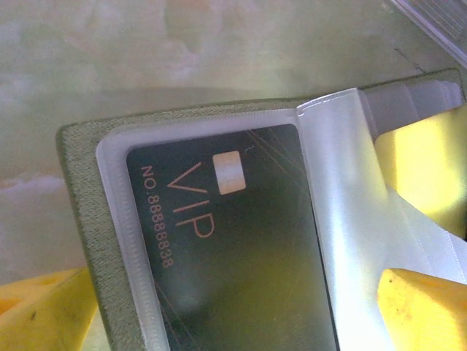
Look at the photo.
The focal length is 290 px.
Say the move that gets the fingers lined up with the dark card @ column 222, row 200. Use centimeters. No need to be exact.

Left 0 cm and up 3 cm

